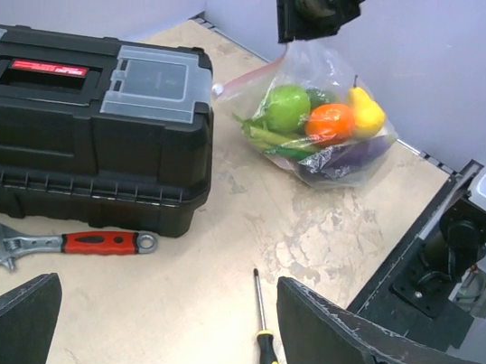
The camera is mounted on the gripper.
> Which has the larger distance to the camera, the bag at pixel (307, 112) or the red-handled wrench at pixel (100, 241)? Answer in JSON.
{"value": "bag"}
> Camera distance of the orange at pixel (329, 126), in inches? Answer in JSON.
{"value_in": 25.2}
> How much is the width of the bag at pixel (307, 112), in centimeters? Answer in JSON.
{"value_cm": 27.2}
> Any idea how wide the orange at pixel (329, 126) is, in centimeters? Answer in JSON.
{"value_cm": 8.2}
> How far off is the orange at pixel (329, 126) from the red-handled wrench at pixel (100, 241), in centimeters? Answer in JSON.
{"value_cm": 41.0}
